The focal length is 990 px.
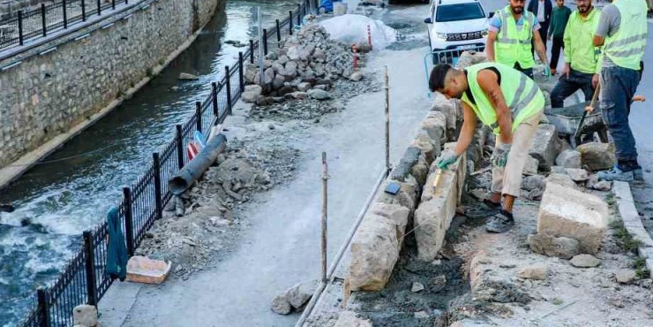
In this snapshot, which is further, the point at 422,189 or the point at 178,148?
the point at 178,148

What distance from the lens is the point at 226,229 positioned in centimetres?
1482

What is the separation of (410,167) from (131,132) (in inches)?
667

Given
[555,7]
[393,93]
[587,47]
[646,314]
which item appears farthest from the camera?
[393,93]

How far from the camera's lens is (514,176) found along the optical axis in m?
8.90

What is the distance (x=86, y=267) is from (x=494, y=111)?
19.5 feet

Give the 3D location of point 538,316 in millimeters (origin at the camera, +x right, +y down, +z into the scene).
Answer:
(1567, 1130, 7220)

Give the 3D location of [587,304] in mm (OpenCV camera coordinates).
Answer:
(1976, 1066, 7406)

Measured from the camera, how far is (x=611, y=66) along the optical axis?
388 inches

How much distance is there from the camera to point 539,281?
7877 mm

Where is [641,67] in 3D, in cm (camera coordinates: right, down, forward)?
(319, -97, 991)

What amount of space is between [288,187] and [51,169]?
842cm

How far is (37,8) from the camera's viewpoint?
92.5 ft

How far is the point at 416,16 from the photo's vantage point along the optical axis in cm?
3218

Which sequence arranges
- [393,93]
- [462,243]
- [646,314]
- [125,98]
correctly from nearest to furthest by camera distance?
1. [646,314]
2. [462,243]
3. [393,93]
4. [125,98]

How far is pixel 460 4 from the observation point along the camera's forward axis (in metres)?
24.0

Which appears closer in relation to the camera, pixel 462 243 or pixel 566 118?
pixel 462 243

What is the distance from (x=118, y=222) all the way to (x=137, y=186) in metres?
1.80

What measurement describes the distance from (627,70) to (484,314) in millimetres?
3774

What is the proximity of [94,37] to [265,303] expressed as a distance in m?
17.0

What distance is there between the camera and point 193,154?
17.4 m

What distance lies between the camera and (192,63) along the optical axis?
3645 cm

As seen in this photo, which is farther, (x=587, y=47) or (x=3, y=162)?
(x=3, y=162)
